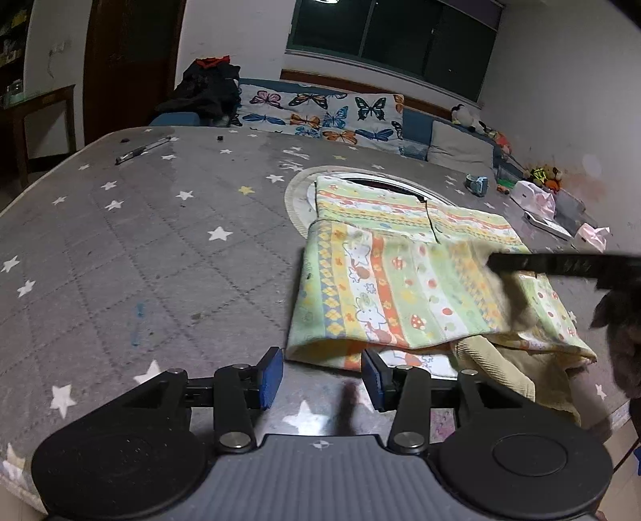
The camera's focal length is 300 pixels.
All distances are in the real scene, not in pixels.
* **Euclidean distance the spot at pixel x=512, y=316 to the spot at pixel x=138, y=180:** 458 millimeters
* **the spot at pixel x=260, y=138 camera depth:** 556 millimeters
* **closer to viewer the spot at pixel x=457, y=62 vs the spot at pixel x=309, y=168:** the spot at pixel x=309, y=168
